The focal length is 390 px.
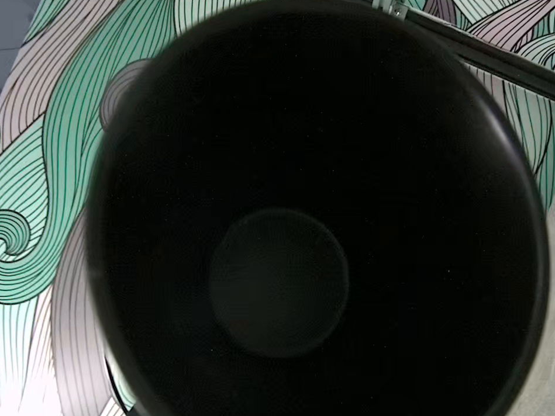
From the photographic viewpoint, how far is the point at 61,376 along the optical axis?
68.7 centimetres

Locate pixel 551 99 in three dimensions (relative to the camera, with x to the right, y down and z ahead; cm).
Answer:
(48.8, -18.1, 65.2)

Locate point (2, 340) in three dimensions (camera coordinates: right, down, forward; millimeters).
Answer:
(-438, 204, 700)

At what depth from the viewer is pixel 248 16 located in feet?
0.290

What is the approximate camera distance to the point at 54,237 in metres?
0.710

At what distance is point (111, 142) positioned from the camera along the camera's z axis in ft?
0.266

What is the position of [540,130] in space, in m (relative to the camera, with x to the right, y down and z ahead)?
(0.474, -0.131, 0.658)

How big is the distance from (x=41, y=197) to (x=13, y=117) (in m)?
0.133

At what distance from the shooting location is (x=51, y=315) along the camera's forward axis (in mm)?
697

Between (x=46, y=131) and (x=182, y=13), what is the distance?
292 mm

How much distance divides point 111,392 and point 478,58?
0.816 meters

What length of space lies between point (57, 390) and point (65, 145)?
1.234ft

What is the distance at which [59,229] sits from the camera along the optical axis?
2.331 ft

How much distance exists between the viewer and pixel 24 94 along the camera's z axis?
0.737 m

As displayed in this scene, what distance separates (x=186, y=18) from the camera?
729 mm

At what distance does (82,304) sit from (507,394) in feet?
2.400

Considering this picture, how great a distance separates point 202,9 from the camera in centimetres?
72.8
